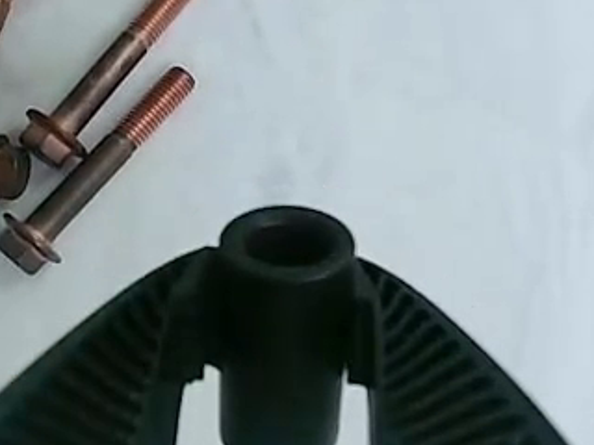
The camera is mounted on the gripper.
please estimate depth for the point at x=244, y=47
In mm, please. Approximately 262 mm.
Of the point at x=503, y=136 and the black sleeve at x=288, y=364, which sits deeper in the scene? The point at x=503, y=136 is farther.
Where along the depth axis is the point at x=26, y=15, counting from the camera? In mm, please. I'd estimate 256 mm.
Distance, the point at x=82, y=351 to the black sleeve at x=288, y=364? In mm, please. I'd say 33 mm.
Compute the depth of the point at x=82, y=345 in camera coordinates. In mm, please. About 110 mm from the camera.
